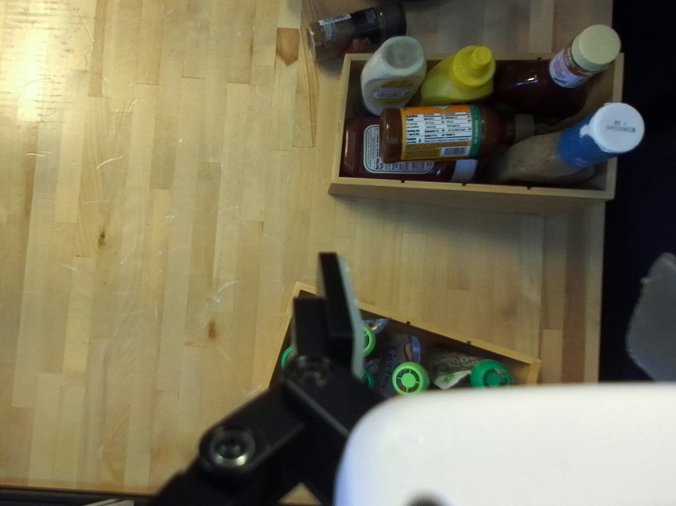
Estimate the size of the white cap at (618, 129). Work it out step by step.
Real size ≈ 4.4 cm
Edges: (596, 112), (637, 145)
Size in the image = √((637 - 596)² + (145 - 112)²) = 53 px
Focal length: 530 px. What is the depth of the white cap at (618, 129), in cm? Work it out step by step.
Depth = focal length × real size / size in the image = 530 × 4.4 / 53 = 44.0 cm
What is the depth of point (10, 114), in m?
0.652
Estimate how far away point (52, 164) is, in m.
0.648
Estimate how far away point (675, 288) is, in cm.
14.0
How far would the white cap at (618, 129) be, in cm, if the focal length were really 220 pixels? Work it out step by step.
Depth = focal length × real size / size in the image = 220 × 4.4 / 53 = 18.3 cm
